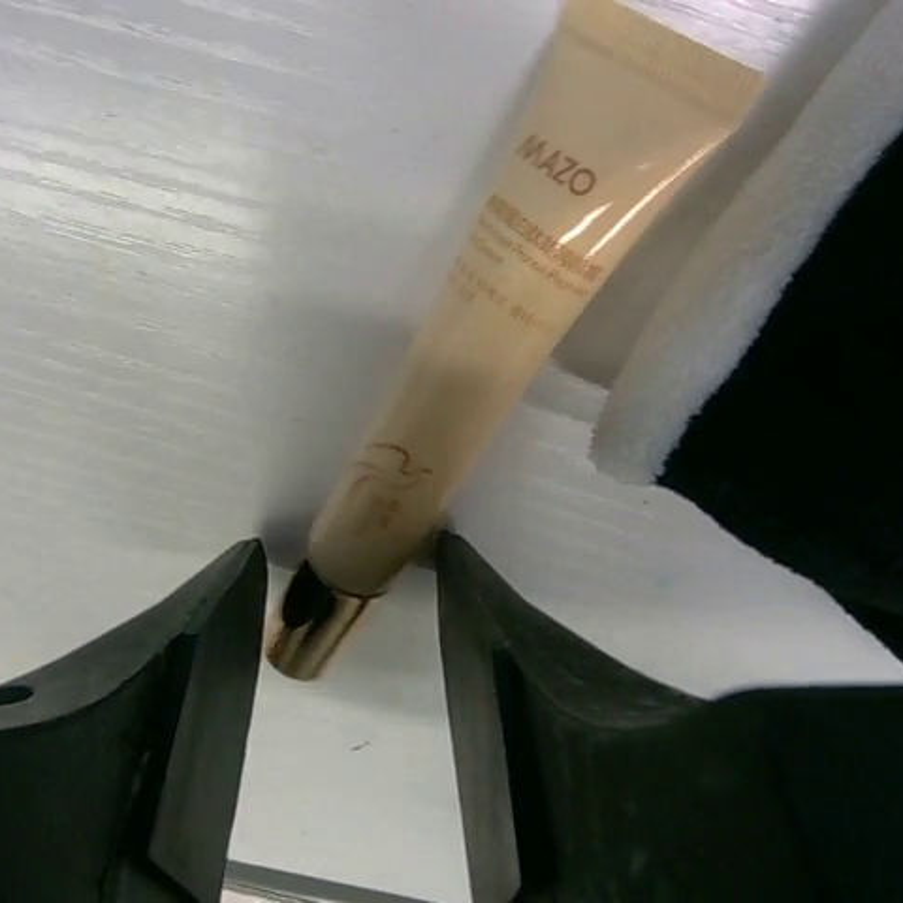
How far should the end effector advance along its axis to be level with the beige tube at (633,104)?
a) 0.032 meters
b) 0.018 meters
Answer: b
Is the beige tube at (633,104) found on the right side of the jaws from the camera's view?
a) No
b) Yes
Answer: b
